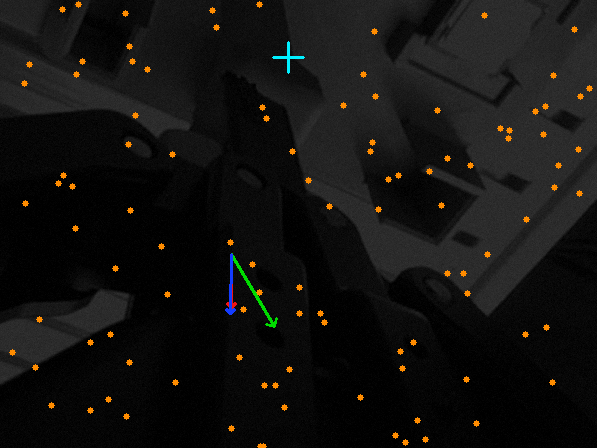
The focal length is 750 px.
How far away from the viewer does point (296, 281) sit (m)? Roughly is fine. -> 0.10
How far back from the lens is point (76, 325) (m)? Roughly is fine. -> 0.43
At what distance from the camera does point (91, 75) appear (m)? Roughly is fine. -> 0.29
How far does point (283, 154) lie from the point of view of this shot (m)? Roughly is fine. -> 0.15
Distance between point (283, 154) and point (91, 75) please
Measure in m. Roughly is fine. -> 0.17
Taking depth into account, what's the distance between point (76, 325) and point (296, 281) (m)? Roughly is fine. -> 0.36
